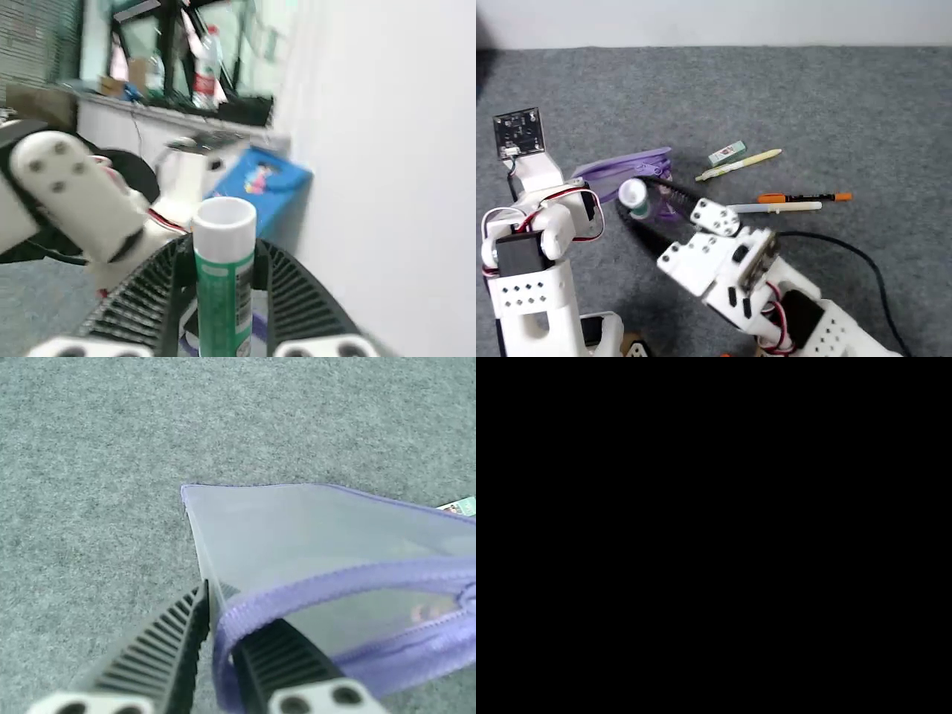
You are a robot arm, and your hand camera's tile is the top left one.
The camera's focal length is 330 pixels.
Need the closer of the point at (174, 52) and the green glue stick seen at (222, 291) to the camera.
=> The green glue stick seen at (222, 291) sits closer.
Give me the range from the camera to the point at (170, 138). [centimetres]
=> About 134.5 centimetres from the camera.
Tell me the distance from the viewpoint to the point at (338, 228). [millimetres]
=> The depth is 598 millimetres.
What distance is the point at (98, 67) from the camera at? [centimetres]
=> Approximately 283.7 centimetres.
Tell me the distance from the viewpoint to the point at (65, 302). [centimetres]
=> 48.4 centimetres or so.
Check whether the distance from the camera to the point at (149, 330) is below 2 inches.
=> no
